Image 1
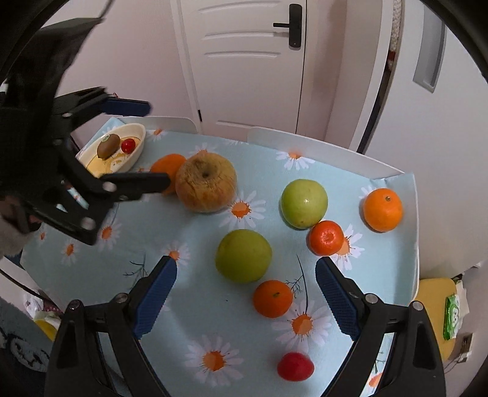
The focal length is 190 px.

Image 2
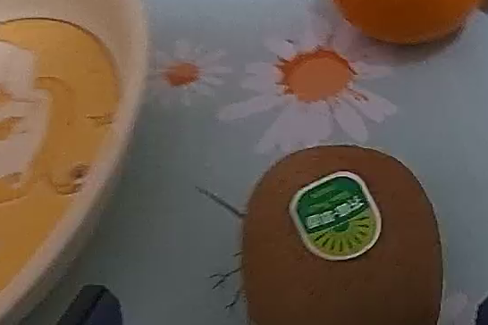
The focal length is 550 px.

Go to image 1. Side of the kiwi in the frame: left.
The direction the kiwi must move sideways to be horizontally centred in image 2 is left.
